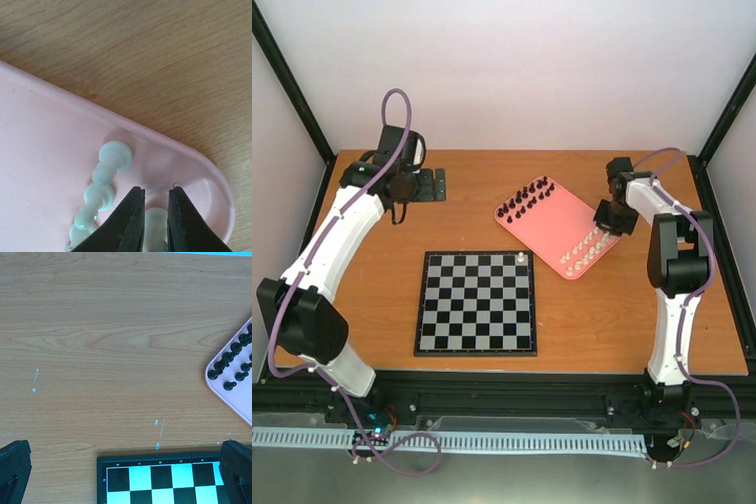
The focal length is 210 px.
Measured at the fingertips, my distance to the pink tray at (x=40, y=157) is 64 mm.
